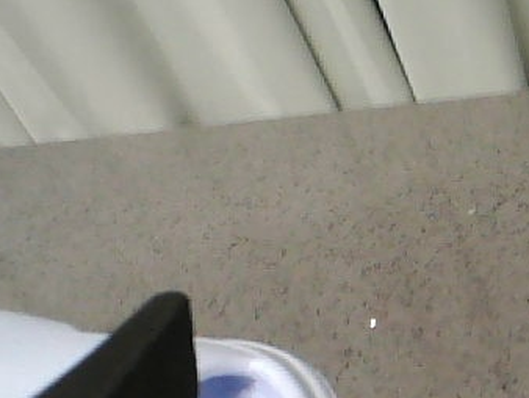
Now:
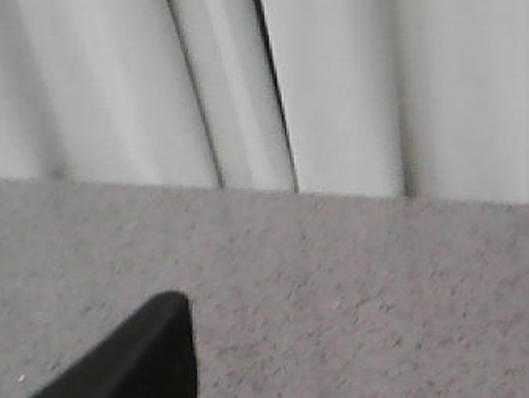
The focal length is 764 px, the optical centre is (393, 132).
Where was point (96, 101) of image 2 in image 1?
[203, 43]
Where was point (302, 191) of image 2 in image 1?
[420, 101]
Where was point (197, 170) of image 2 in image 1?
[313, 96]
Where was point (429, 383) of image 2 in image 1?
out of view
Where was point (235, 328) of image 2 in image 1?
[374, 247]
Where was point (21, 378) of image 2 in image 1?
hidden
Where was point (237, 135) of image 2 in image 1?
[344, 54]
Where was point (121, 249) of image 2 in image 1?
[254, 185]
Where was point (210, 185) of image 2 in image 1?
[328, 109]
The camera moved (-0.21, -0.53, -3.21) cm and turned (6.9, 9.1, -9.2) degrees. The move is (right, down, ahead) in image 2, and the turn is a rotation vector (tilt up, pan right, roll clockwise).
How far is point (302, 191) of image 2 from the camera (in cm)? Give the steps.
Same point in image 1: (420, 101)
Lens distortion: small
Corrected for the turn = (420, 101) rotated by (-6.9, -9.1, 9.2) degrees = (296, 188)
Disparity in x = 296 - 302 = -6 px, too small to triangulate
Depth by eye ≈ 67.5 cm
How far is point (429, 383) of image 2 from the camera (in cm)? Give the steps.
Same point in image 1: out of view, so can't triangulate
Depth by eye ≈ 46.3 cm
